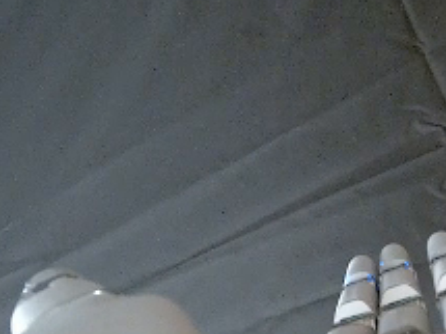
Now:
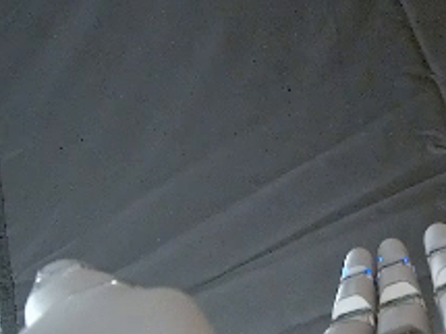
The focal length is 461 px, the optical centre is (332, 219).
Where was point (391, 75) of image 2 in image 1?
[373, 43]
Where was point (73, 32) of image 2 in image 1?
out of view
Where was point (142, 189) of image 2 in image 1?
[93, 166]
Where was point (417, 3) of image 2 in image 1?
out of view
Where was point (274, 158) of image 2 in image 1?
[243, 133]
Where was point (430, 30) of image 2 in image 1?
out of view
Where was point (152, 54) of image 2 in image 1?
[103, 12]
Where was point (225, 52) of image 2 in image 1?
[187, 12]
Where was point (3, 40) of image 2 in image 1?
out of view
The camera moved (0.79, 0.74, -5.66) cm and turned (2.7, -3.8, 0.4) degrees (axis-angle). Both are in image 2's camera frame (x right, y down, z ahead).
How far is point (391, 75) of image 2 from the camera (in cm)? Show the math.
In image 1: (373, 43)
Lens distortion: small, but non-square pixels can throw off triangulation
Estimated depth ≈ 63.2 cm
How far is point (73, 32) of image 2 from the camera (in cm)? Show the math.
In image 1: out of view, so can't triangulate
Estimated depth ≈ 85.0 cm
